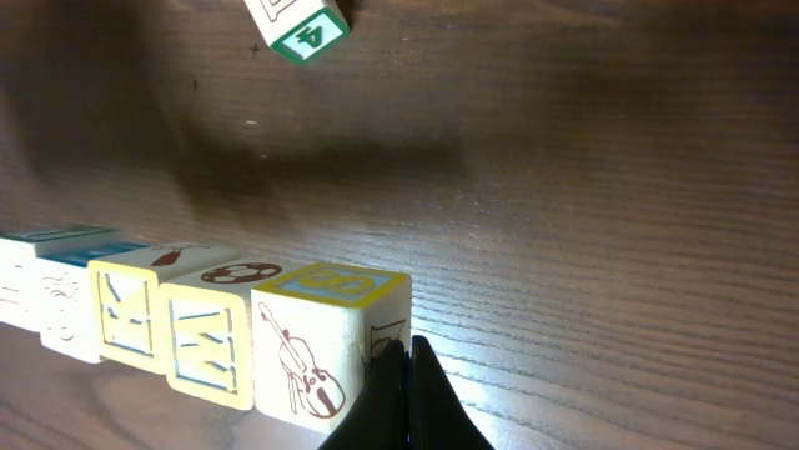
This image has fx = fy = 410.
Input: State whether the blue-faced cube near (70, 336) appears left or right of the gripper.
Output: left
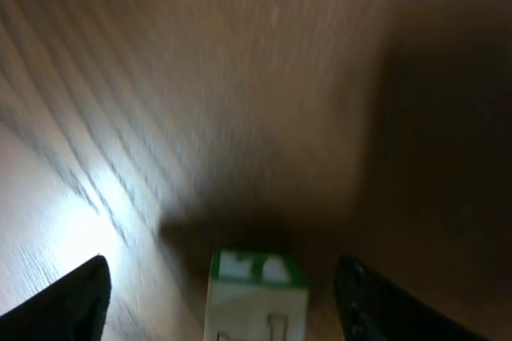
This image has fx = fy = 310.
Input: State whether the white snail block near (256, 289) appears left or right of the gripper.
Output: right
